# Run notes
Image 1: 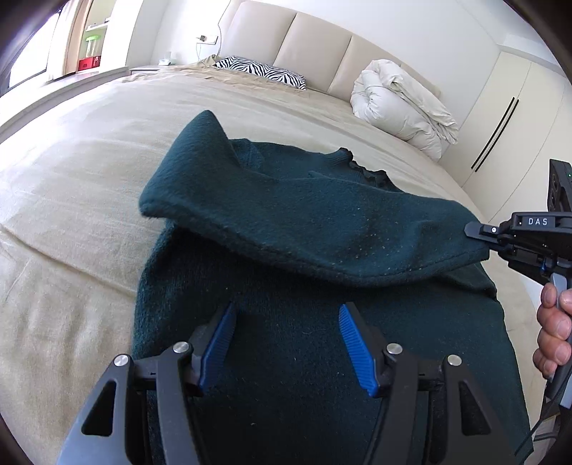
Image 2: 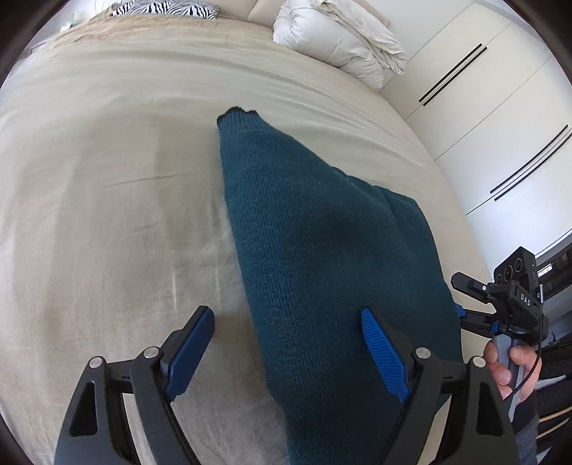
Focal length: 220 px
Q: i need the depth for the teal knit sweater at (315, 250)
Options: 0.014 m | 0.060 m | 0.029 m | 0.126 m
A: 0.126 m
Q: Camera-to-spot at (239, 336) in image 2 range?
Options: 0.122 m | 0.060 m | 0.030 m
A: 0.122 m
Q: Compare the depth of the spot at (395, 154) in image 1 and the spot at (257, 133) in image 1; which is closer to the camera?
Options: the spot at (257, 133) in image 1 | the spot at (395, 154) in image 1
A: the spot at (257, 133) in image 1
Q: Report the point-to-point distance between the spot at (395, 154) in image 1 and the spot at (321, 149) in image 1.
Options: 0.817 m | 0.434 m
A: 0.434 m
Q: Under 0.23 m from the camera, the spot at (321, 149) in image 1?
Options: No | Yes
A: No
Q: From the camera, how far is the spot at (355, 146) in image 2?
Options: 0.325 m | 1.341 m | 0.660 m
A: 0.325 m
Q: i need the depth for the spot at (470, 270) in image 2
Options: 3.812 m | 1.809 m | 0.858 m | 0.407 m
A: 0.407 m
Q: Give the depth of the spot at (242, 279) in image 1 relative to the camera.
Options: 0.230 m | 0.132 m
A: 0.132 m
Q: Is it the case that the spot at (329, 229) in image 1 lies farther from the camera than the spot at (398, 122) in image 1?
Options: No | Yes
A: No
